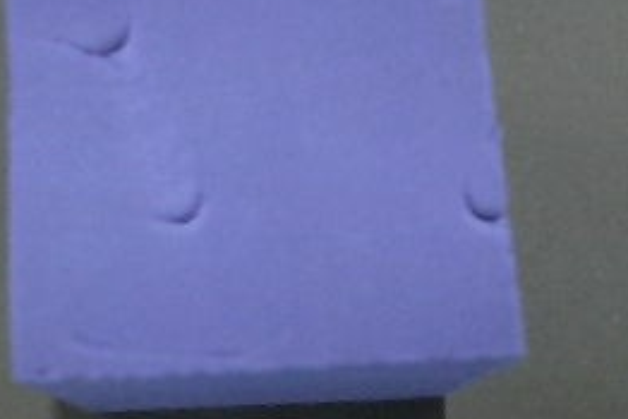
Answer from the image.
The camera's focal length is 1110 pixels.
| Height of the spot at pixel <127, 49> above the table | 2.4 in |
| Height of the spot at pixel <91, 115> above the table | 2.4 in |
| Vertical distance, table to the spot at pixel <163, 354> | 2.4 in |
